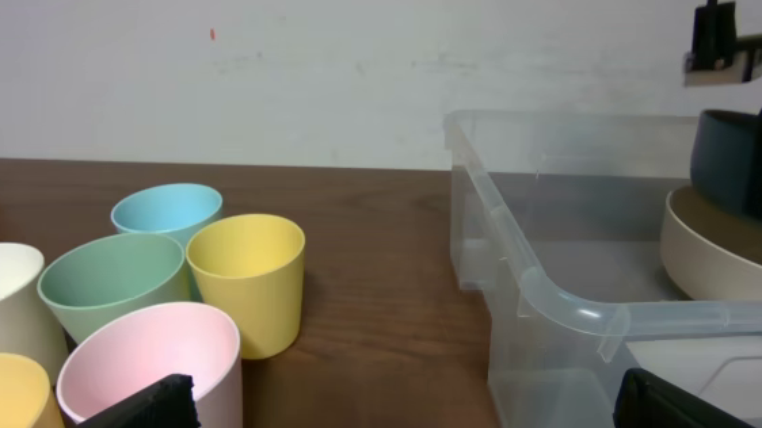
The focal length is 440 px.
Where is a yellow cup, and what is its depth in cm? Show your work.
Location: (246, 251)
Edge pixels: (246, 216), (246, 358)
Apparent span = 358 - 216 = 142 px
True span ≈ 10.2 cm
Distance from the camera = focal length · true span / apparent span = 440 · 10.2 / 142 = 31.6 cm
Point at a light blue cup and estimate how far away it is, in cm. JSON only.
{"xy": [172, 210], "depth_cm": 35.9}
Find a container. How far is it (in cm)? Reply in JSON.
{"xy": [564, 178], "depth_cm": 41.3}
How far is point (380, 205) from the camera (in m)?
0.522
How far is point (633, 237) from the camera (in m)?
0.458
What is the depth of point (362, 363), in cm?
31.8
